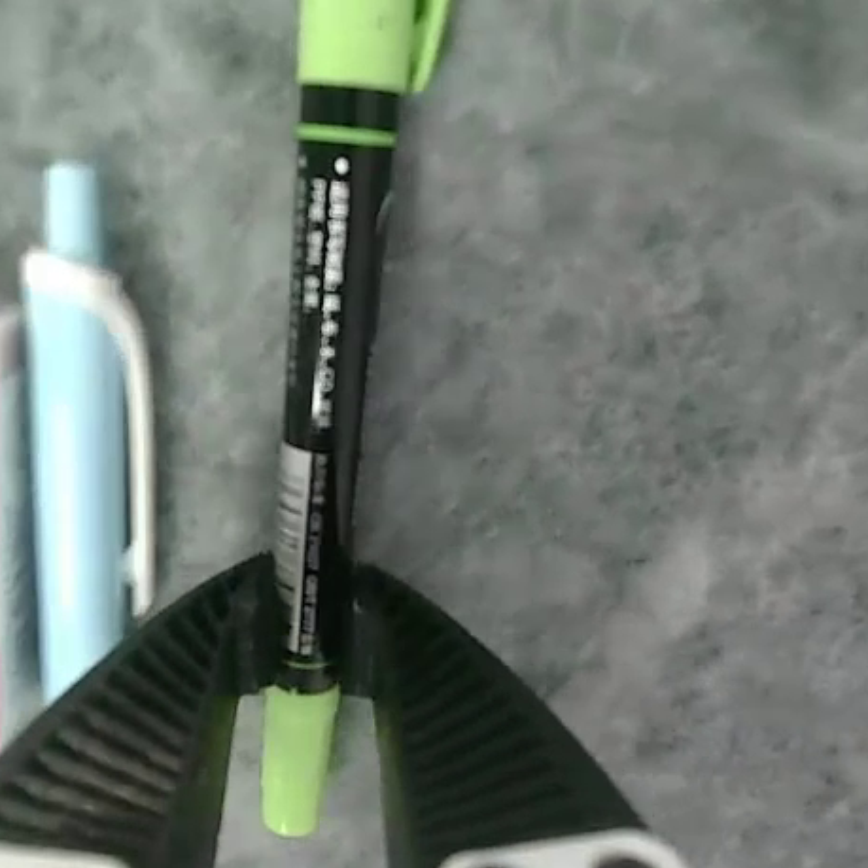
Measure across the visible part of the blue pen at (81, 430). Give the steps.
Physical size ≈ 1.4 cm
Edge pixels: (30, 433), (151, 427)
Apparent size = √((151 - 30)² + (433 - 427)²) = 121 px
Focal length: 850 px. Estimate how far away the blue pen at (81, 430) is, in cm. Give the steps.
Depth = focal length · physical size / apparent size = 850 · 1.4 / 121 = 9.8 cm
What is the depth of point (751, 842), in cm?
13.4
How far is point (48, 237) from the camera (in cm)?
10.3
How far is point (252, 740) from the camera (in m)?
0.127
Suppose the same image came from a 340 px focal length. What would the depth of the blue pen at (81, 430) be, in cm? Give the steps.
Depth = focal length · physical size / apparent size = 340 · 1.4 / 121 = 3.9 cm
